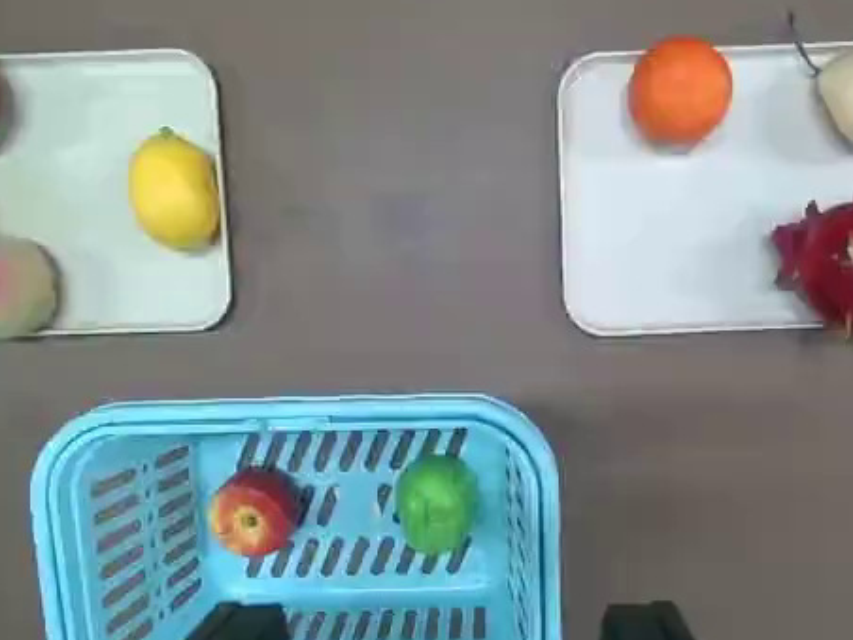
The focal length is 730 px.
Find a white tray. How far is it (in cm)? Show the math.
Pixel: (665, 229)
Opposite edges: (748, 48), (761, 327)
Apparent size = √((761 - 748)² + (327 - 48)²) = 279 px
Real size ≈ 21.8 cm
Distance from the camera = focal length × real size / apparent size = 730 × 21.8 / 279 = 57.0 cm
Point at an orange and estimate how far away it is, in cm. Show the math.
Pixel: (682, 84)
Opposite edges: (680, 36), (680, 144)
Apparent size = 144 - 36 = 108 px
Real size ≈ 7.2 cm
Distance from the camera = focal length × real size / apparent size = 730 × 7.2 / 108 = 48.7 cm
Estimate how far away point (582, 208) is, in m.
0.58
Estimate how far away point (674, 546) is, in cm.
62.4
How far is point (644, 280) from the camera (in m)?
0.59
